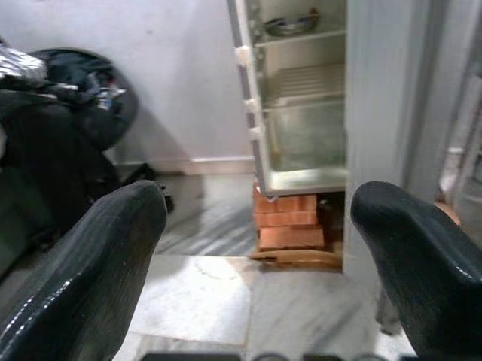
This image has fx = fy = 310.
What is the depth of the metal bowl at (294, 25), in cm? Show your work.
Real span ≈ 13.6 cm
Opposite edges: (264, 28), (316, 24)
Span in pixels = √((316 − 264)² + (28 − 24)²) = 52 px
Distance = focal length × real span / span in pixels = 310 × 13.6 / 52 = 81.1 cm
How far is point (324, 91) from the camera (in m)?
0.869
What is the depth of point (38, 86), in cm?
88.0
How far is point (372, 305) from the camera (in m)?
0.836
